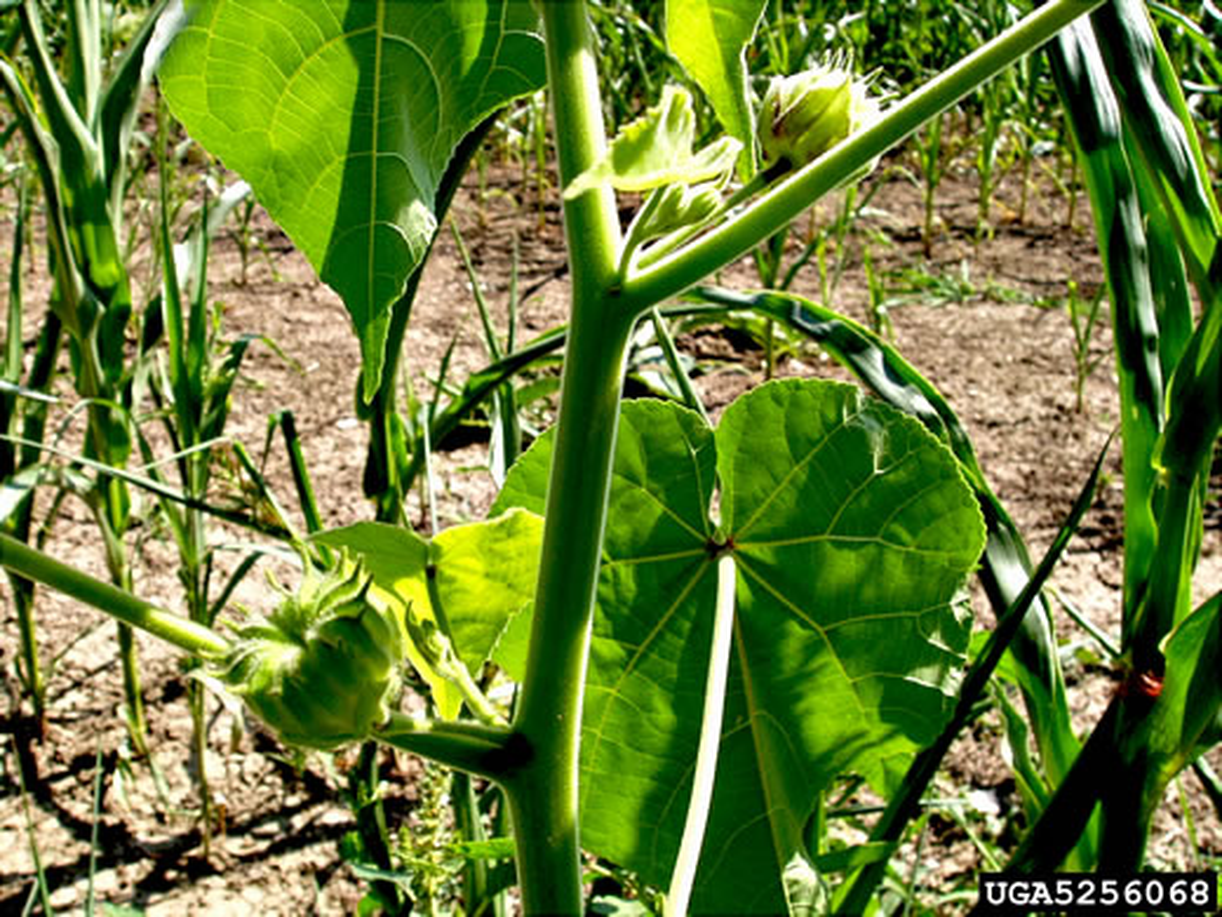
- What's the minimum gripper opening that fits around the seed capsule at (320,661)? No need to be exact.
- 2 centimeters
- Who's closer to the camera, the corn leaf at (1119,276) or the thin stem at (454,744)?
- The thin stem
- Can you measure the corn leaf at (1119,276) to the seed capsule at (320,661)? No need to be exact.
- 21 centimeters
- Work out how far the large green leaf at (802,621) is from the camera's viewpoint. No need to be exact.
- 37 centimeters
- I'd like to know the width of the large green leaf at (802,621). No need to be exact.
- 9 centimeters
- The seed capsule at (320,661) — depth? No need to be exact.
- 26 centimeters
